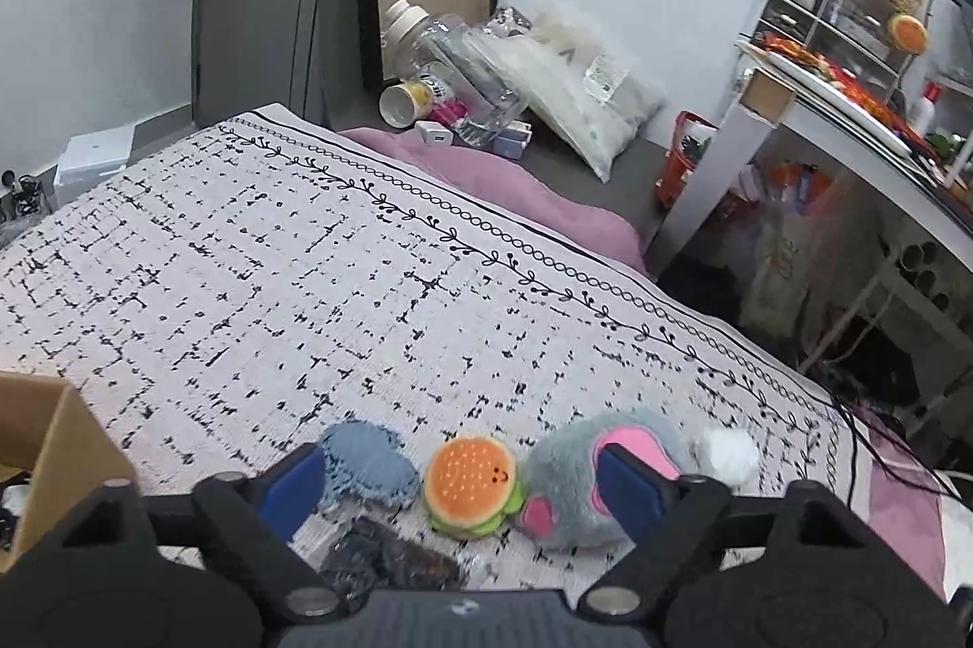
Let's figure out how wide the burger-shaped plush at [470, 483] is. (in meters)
Roughly 0.051 m.
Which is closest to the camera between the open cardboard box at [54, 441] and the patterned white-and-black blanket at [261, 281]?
The open cardboard box.
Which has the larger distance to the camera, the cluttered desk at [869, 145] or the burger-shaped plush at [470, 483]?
The cluttered desk.
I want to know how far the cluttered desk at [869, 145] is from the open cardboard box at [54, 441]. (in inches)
Roughly 22.1 in.
